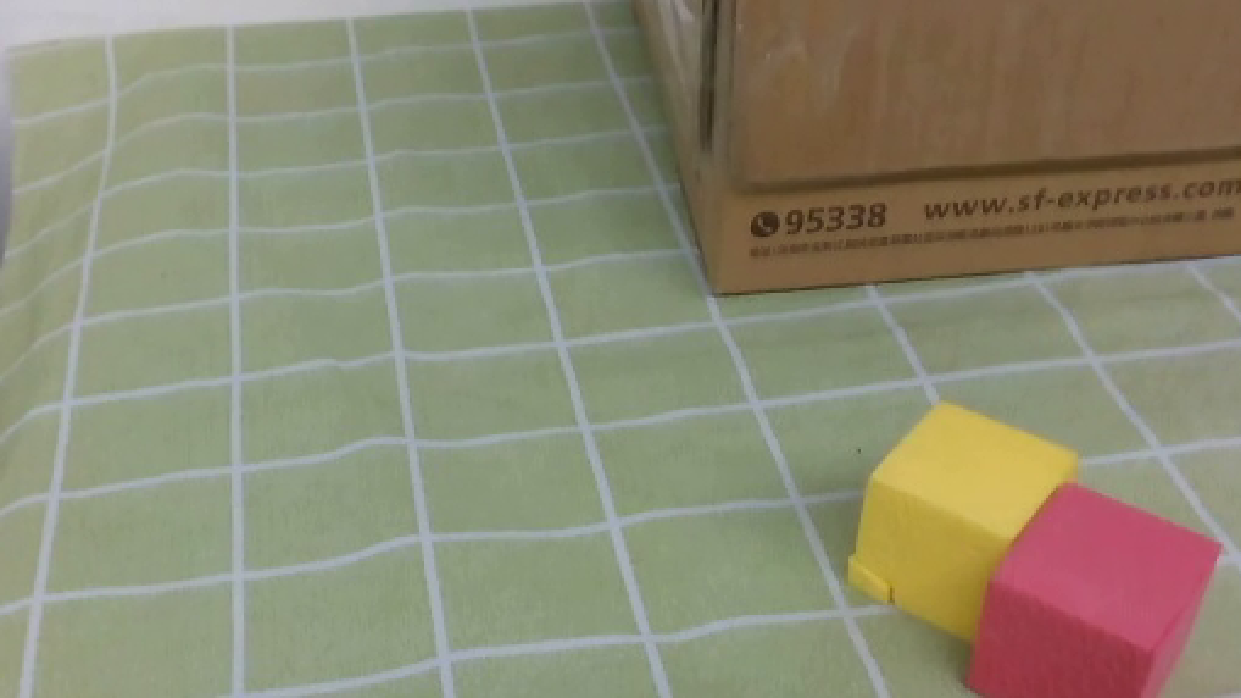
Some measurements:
- approx. length of the yellow cube: 0.048 metres
- the yellow cube observed depth: 0.328 metres
- width of the yellow cube: 0.033 metres
